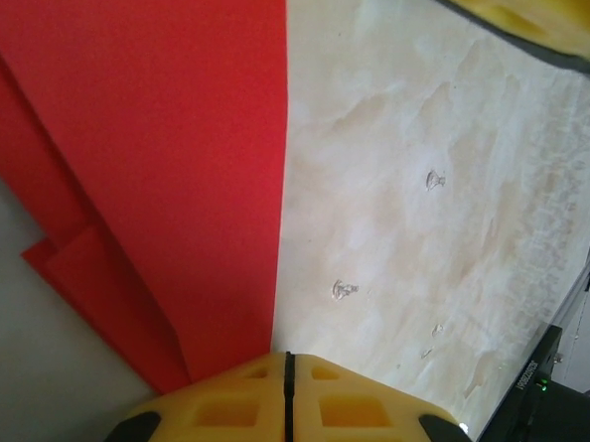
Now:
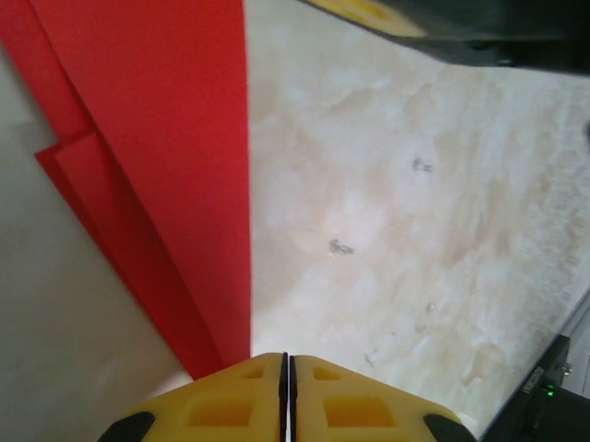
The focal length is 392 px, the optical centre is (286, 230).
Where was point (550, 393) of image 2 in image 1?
[544, 388]
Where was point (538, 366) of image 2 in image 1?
[532, 359]
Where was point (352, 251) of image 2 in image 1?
[356, 289]
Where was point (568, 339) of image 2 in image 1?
[560, 329]
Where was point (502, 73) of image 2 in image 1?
[521, 63]
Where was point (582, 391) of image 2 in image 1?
[566, 376]
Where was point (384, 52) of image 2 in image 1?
[399, 46]
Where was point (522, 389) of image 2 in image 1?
[517, 385]
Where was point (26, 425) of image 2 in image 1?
out of view
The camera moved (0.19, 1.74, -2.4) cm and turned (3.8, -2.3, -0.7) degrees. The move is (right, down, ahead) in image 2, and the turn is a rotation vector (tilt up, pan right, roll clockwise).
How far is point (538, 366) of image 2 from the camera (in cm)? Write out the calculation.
Match in image 1: (532, 359)
Lens distortion: small
With the camera's turn undone = (532, 359) rotated by (-3.8, 2.3, 0.7) degrees = (559, 396)
Shift in y = 396 − 366 = 30 px
Pixels from centre = 396 − 230 = 166 px
Depth = (focal length × move down − pixels from centre × move ahead) ÷ shift = (392 × 1.74 − 166 × (-2.4)) ÷ 30 = (682.08 − (-398.4)) ÷ 30 = 1080.48 ÷ 30 = 36.0 cm
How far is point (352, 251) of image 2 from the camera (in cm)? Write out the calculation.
Match in image 1: (356, 289)
Lens distortion: small
With the camera's turn undone = (356, 289) rotated by (-3.8, 2.3, 0.7) degrees = (372, 317)
Shift in y = 317 − 251 = 66 px
Pixels from centre = 317 − 230 = 87 px
Depth = (focal length × move down − pixels from centre × move ahead) ÷ shift = (392 × 1.74 − 87 × (-2.4)) ÷ 66 = (682.08 − (-208.8)) ÷ 66 = 890.88 ÷ 66 = 13.5 cm
